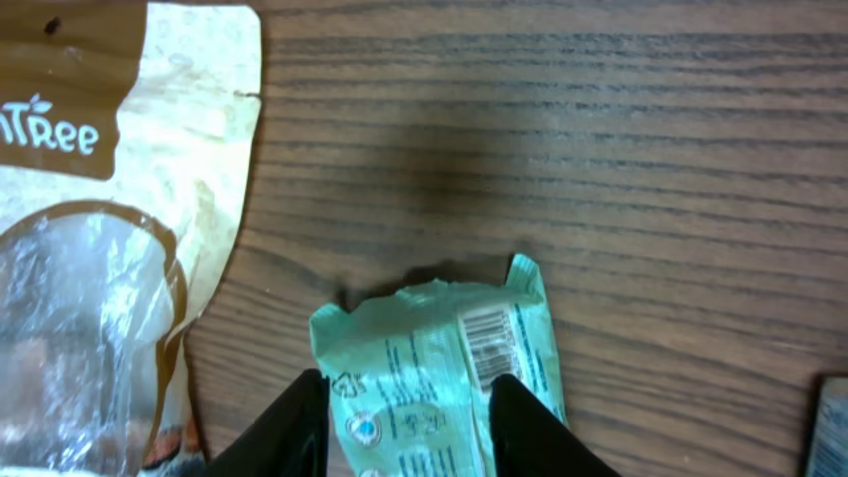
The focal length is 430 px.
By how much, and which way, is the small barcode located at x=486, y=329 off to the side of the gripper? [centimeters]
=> Right 1.9 centimeters
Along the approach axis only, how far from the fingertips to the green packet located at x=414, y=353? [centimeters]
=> 2.4 centimeters
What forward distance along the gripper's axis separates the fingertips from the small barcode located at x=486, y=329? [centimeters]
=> 2.7 centimeters
